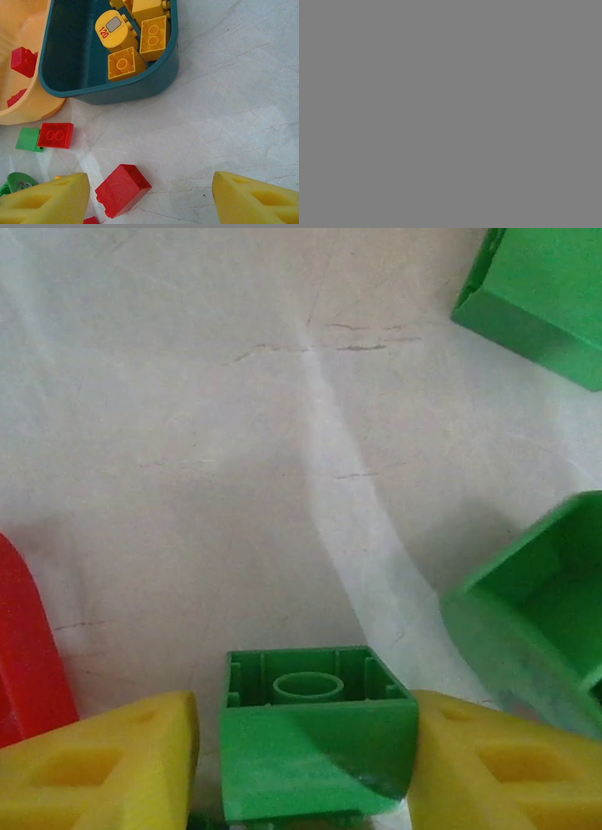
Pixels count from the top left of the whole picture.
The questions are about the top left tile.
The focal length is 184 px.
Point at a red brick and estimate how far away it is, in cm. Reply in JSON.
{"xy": [122, 189], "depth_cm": 16.9}
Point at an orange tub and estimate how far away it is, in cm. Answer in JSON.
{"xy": [32, 110], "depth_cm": 23.2}
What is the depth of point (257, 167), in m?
0.163
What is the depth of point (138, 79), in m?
0.156
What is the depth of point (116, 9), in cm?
28.8
